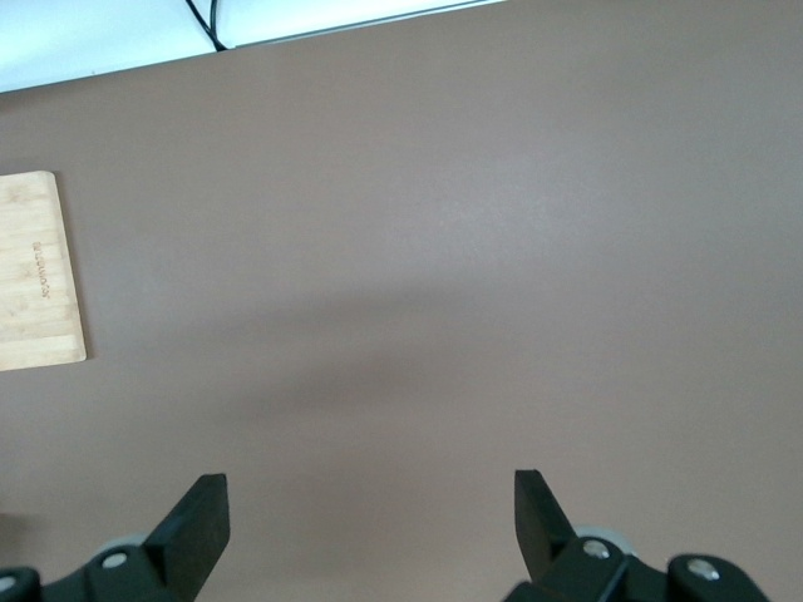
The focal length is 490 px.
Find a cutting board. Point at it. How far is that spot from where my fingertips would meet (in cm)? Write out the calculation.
Where the fingertips would meet: pixel (372, 479), depth ≈ 16.4 cm
Cutting board: pixel (37, 269), depth ≈ 59.5 cm
Forward = object depth - fingertip depth = 59.5 - 16.4 = 43.1 cm
Right of the fingertips ≈ -44.4 cm
Down from the fingertips ≈ -10.2 cm
Straight-line distance = sqrt(forward^2 + right^2 + down^2) = sqrt(43.1^2 + (-44.4)^2 + (-10.2)^2) = 62.7 cm
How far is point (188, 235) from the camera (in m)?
0.597
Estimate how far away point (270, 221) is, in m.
0.589
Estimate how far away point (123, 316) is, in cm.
61.1
